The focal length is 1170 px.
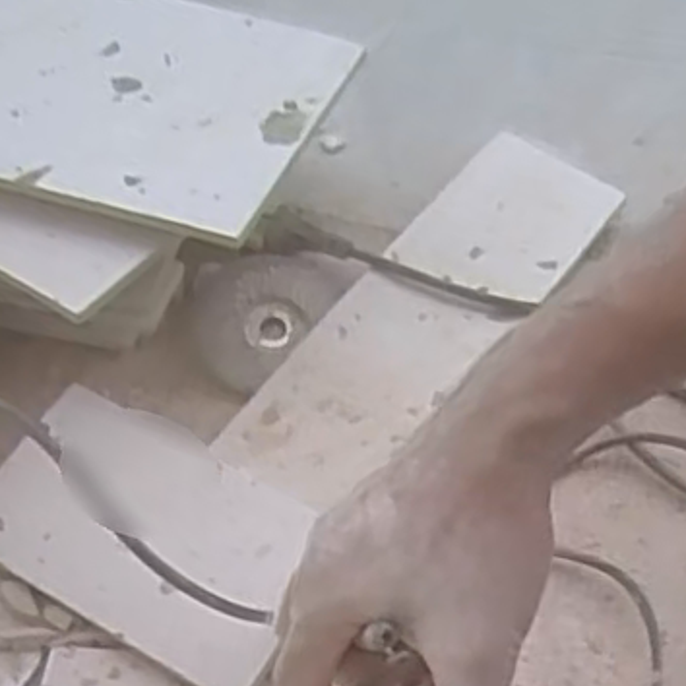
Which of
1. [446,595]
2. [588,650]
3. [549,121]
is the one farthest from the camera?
[549,121]

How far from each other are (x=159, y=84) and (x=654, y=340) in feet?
1.481

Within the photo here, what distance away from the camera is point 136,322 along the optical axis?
68.4 centimetres

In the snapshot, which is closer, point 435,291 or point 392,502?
point 392,502

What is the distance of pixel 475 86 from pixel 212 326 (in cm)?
29.3

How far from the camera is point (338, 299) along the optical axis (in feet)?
2.400

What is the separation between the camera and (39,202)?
26.25 inches

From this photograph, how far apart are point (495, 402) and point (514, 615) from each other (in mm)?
67

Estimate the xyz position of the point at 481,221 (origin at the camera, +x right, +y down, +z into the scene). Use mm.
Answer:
(89, -77, 747)

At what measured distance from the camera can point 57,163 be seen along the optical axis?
26.56 inches

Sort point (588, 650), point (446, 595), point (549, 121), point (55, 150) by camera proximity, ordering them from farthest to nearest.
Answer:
point (549, 121) > point (55, 150) > point (588, 650) > point (446, 595)

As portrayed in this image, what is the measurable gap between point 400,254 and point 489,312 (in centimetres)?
6.7

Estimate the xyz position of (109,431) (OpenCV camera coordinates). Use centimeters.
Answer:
(-12.6, 4.9, 65.4)

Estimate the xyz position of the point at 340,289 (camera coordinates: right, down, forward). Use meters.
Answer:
(-0.001, -0.033, 0.740)

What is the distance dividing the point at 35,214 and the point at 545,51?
1.377ft

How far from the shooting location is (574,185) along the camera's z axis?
781 millimetres

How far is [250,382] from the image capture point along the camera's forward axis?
704 millimetres

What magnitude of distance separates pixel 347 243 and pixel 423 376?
112 mm

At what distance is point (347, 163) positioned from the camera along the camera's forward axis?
0.824 m

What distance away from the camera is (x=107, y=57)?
2.437ft

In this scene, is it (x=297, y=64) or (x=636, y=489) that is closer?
(x=636, y=489)

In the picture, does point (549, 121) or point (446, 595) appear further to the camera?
point (549, 121)

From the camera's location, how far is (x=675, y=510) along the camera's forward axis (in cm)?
63.3
